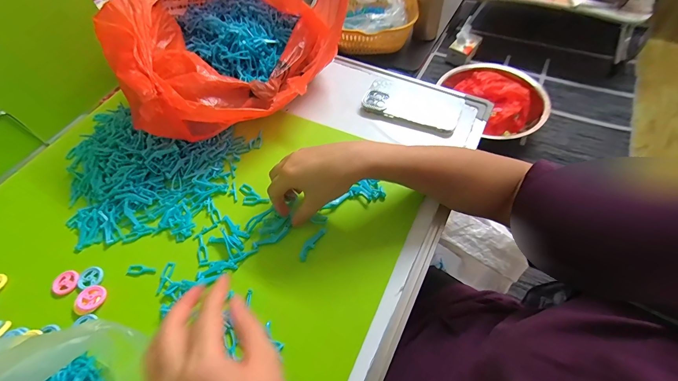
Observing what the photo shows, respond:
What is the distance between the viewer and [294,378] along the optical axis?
31.1cm

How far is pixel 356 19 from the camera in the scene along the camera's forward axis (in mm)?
640

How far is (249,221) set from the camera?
0.409 metres

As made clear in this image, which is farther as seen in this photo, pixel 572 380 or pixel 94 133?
pixel 94 133

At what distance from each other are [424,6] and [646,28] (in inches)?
37.37

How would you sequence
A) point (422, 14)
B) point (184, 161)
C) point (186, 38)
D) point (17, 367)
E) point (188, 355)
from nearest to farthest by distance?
point (188, 355)
point (17, 367)
point (184, 161)
point (186, 38)
point (422, 14)

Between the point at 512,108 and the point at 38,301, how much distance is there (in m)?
1.177

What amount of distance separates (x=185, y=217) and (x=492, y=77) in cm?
104.0

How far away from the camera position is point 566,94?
107.3 cm

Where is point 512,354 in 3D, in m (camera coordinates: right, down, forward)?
(0.147, 0.139, 0.253)

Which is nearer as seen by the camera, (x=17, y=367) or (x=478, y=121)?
(x=17, y=367)

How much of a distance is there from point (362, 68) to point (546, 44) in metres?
1.098

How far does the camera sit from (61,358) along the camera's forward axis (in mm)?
273

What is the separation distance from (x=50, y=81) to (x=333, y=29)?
58.5 centimetres

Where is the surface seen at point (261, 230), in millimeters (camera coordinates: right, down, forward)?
(-105, 54, 402)

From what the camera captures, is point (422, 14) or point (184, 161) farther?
point (422, 14)

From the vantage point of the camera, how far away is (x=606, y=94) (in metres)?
1.049

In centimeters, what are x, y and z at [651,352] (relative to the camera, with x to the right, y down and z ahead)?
(20.5, 10.7, 19.6)

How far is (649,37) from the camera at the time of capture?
41.34 inches

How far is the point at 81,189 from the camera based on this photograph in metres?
0.438

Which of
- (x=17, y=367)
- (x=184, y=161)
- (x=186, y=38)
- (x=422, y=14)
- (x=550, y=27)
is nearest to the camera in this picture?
(x=17, y=367)

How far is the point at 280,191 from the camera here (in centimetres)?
37.6

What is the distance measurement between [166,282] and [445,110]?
492 mm
